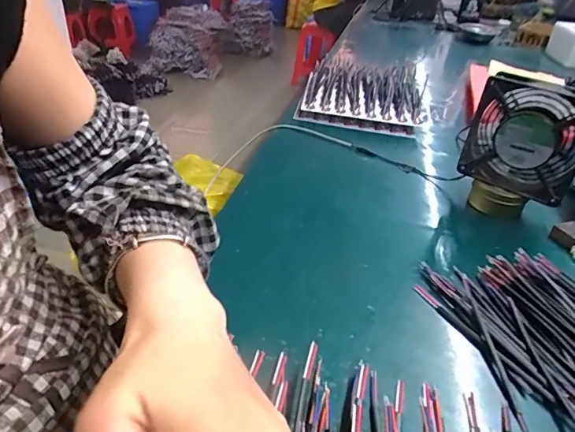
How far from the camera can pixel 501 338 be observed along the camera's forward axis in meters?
0.355

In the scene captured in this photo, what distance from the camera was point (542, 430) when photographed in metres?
0.295

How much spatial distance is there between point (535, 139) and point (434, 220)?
142mm

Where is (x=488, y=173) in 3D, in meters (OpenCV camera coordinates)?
(0.239, -0.050, 0.524)

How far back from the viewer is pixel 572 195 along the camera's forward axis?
0.533 m

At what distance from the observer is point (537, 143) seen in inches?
18.31

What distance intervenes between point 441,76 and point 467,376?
4.864ft

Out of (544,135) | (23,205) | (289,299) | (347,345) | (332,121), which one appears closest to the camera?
(23,205)

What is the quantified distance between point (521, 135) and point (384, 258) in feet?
0.663

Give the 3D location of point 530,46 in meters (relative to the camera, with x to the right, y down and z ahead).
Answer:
(0.692, -0.481, 1.256)

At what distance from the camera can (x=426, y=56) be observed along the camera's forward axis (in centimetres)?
178.2

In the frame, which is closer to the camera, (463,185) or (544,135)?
(544,135)

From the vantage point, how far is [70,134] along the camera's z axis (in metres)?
0.287

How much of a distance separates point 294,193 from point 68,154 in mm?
291

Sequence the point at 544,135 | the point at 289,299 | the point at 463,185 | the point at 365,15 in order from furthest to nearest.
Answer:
the point at 365,15 → the point at 463,185 → the point at 544,135 → the point at 289,299

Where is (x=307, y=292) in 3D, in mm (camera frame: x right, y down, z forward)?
(17, 66, 382)

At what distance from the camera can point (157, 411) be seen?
0.515 ft

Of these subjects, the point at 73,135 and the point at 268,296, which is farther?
the point at 268,296

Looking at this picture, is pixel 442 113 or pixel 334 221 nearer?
pixel 334 221

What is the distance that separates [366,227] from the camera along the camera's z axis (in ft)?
1.591

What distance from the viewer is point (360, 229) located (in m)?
0.481

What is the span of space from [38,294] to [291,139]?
444 millimetres

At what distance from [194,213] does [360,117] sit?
0.468 meters
